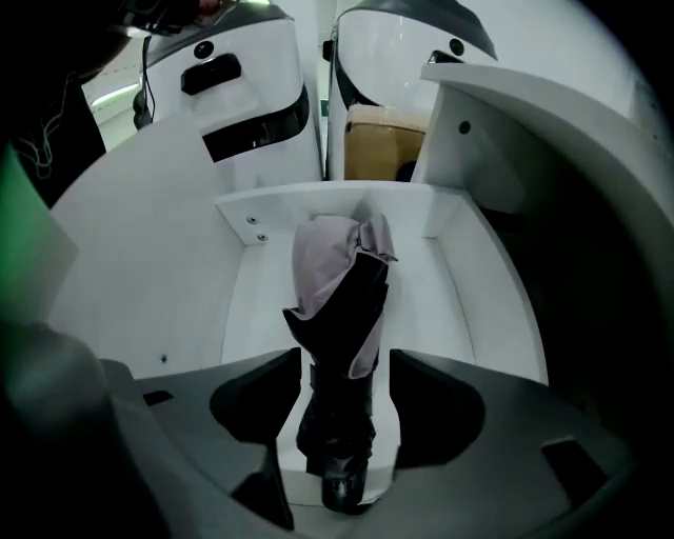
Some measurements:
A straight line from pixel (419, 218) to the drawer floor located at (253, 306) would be 235 millimeters long.
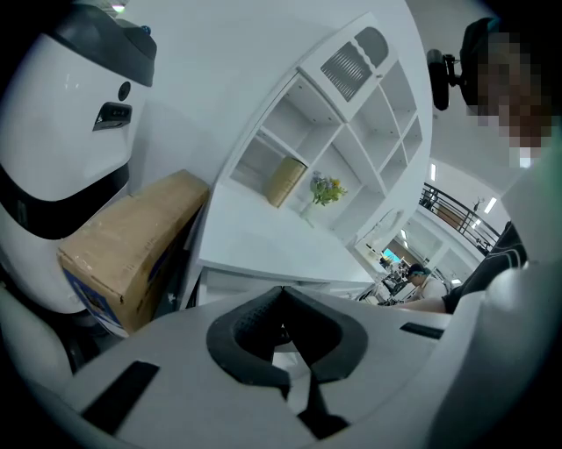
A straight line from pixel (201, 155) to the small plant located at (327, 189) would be 731 millimeters long.
